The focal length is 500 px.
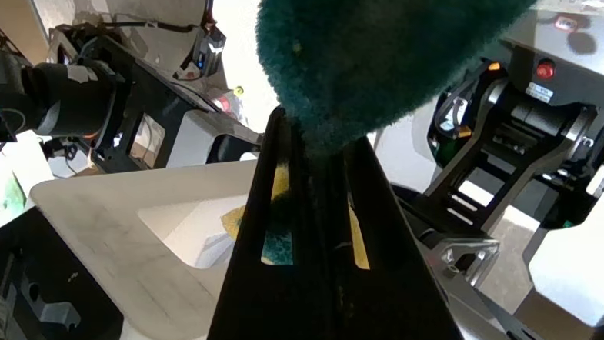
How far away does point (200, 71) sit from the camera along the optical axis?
1.852 m

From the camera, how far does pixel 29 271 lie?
24.1 cm

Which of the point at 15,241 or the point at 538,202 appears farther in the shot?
the point at 538,202

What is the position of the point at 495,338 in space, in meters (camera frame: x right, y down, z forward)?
(0.130, 0.113, 0.356)

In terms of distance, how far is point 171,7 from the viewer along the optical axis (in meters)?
1.930

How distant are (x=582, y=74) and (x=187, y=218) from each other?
2.358 feet

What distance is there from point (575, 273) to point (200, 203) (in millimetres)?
871

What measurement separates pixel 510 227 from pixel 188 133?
32.16 inches

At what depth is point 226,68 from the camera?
1809 millimetres

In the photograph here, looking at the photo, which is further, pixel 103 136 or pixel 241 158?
pixel 103 136

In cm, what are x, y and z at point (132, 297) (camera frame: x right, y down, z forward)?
(-8.1, 6.0, 23.5)

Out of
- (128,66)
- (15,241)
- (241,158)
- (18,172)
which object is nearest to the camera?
(15,241)

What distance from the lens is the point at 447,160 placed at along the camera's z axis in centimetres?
106.6

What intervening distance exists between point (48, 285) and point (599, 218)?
915 millimetres

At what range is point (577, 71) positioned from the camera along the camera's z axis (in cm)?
80.4

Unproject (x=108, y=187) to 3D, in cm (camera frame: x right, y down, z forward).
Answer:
(-12.3, 1.1, 30.9)

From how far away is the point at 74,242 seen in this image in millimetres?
249

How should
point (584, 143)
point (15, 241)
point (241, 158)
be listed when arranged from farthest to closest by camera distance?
point (584, 143) → point (241, 158) → point (15, 241)

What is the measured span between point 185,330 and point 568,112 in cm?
83.8

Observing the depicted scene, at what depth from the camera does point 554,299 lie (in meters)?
1.034

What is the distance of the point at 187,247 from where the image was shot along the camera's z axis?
34.4 centimetres

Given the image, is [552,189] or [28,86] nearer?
[28,86]

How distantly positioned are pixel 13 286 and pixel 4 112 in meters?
0.286
